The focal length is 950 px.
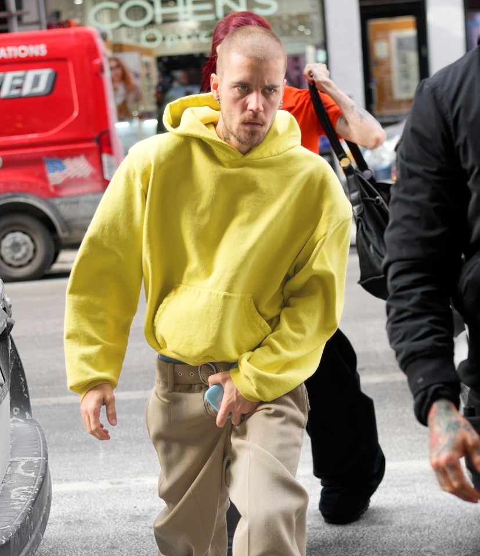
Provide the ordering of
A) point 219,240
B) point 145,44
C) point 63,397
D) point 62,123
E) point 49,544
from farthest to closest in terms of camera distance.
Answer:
point 145,44 → point 62,123 → point 63,397 → point 49,544 → point 219,240

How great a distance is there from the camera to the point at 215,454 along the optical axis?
261 cm

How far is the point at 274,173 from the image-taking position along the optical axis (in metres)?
2.56

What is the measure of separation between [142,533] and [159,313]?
1327mm

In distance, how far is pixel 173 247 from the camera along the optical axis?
8.48ft

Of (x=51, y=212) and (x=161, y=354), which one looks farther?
(x=51, y=212)

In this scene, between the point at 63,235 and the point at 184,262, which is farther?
the point at 63,235

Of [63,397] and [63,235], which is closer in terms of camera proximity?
[63,397]

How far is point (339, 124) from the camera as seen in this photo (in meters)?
3.62

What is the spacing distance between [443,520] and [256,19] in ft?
6.47

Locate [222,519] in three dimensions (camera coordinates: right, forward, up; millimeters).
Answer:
(-52, 2760, -704)

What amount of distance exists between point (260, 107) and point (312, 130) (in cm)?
112

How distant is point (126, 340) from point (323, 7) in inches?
575

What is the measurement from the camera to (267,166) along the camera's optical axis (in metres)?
2.56

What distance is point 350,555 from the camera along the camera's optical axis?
331cm

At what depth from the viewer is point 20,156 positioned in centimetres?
1052

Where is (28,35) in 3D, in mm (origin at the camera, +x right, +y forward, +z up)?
(-2324, 10406, 2669)

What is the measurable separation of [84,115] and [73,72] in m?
0.48

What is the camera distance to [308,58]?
52.4ft

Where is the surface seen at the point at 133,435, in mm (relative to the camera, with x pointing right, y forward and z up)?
(-547, 4848, -809)

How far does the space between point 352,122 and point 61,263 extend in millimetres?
9091

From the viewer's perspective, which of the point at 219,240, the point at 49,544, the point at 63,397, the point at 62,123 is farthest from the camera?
the point at 62,123

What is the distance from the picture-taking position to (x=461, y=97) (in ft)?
5.97
